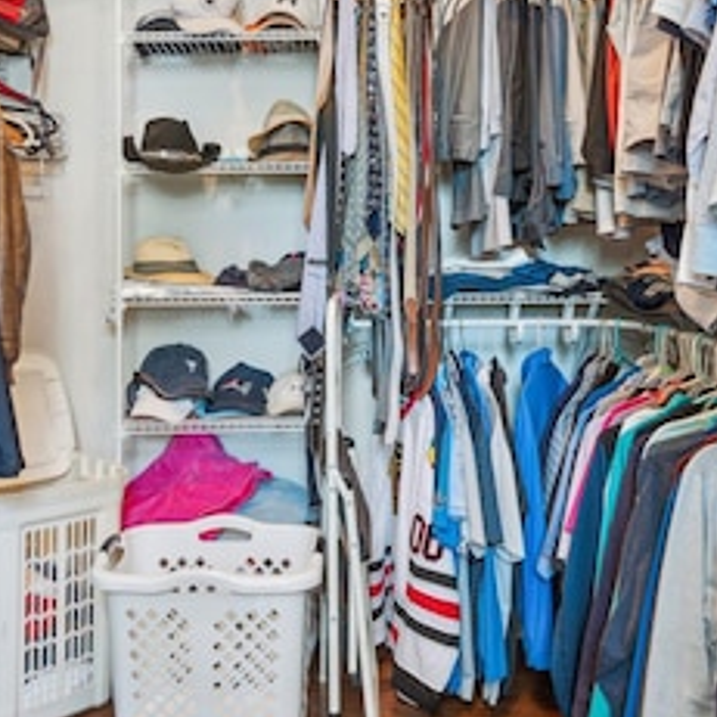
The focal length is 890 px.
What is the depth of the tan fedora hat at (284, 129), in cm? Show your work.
Opposite edges: (249, 136), (312, 136)
Actual size ≈ 16.2 cm
Size in pixels = 312 - 249 = 63 px
Depth = focal length · actual size / size in pixels = 890 · 16.2 / 63 = 228.9 cm
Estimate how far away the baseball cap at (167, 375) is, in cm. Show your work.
Opposite edges: (134, 372), (209, 372)
Actual size ≈ 19.6 cm
Size in pixels = 209 - 134 = 75 px
Depth = focal length · actual size / size in pixels = 890 · 19.6 / 75 = 232.6 cm
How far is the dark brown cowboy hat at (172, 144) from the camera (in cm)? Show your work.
Opposite edges: (122, 140), (221, 150)
Actual size ≈ 25.1 cm
Size in pixels = √((221 - 122)² + (150 - 140)²) = 100 px
Depth = focal length · actual size / size in pixels = 890 · 25.1 / 100 = 223.4 cm
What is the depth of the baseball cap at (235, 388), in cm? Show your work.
Opposite edges: (209, 388), (270, 388)
Actual size ≈ 16.0 cm
Size in pixels = 270 - 209 = 61 px
Depth = focal length · actual size / size in pixels = 890 · 16.0 / 61 = 233.4 cm
